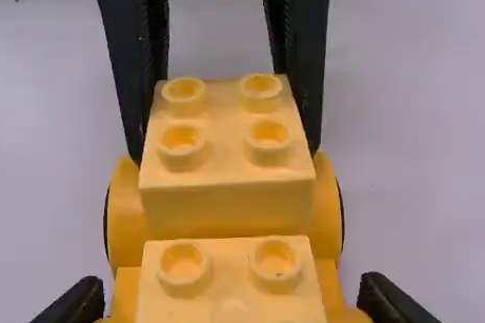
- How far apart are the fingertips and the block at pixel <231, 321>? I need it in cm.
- 3.0 centimetres
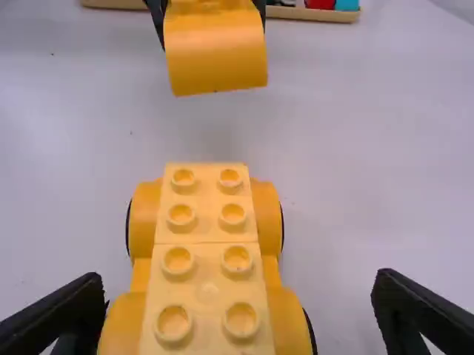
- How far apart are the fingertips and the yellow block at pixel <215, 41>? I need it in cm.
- 8.0 centimetres
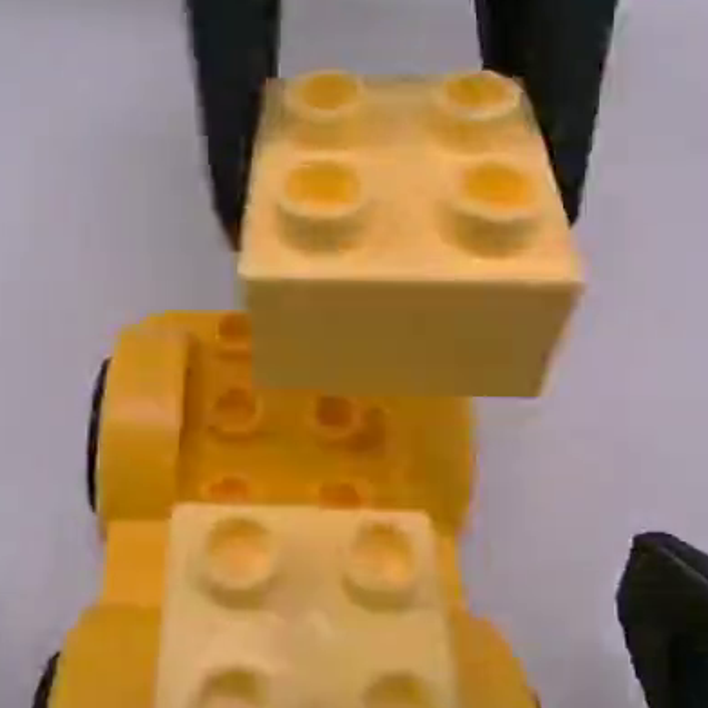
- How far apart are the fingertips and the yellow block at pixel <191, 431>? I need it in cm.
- 2.8 centimetres
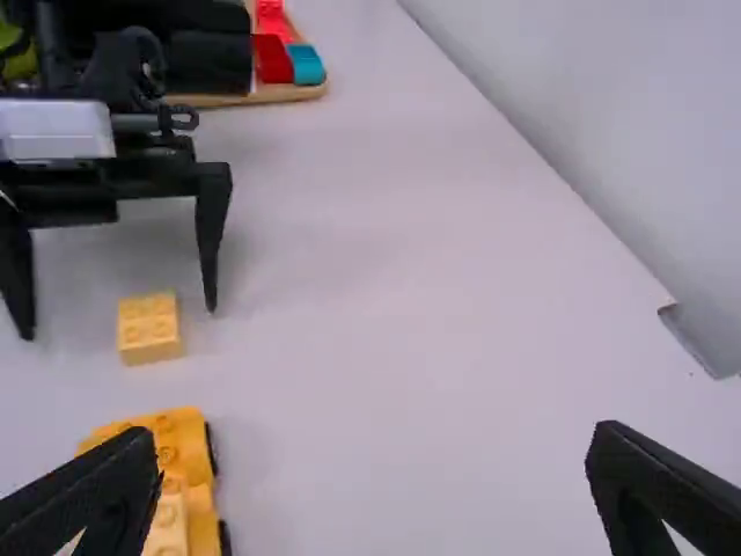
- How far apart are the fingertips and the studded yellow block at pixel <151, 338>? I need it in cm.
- 20.4 centimetres
